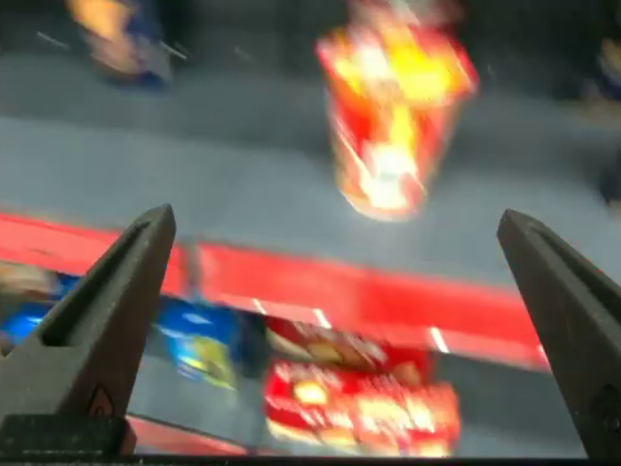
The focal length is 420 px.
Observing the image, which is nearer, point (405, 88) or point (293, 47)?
point (405, 88)

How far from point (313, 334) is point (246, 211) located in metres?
0.341

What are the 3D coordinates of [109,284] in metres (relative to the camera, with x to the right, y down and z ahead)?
(-0.044, 0.011, 0.094)

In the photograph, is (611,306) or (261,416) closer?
(611,306)

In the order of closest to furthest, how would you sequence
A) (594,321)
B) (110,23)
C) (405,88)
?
(594,321)
(405,88)
(110,23)

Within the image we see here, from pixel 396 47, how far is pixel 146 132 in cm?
26.1

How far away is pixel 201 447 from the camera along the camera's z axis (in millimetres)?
633

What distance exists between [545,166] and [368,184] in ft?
0.602

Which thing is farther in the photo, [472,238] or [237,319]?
[237,319]

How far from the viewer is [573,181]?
0.369m

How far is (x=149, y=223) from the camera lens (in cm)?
11.3

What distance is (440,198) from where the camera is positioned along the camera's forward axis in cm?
35.3

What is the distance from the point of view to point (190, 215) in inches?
13.36

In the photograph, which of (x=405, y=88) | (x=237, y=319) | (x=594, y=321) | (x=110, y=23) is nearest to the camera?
(x=594, y=321)

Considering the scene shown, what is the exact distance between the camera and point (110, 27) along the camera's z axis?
442 mm

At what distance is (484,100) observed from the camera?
480mm

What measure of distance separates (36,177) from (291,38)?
310 millimetres

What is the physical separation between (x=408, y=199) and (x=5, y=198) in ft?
1.090

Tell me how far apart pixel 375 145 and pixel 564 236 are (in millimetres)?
159

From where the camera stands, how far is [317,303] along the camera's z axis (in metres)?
0.308

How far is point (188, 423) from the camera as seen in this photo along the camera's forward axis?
0.638 metres

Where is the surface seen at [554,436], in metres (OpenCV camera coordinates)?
(0.348, 0.291, 0.611)

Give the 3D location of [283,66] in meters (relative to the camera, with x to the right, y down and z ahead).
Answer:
(-0.033, -0.204, 0.525)
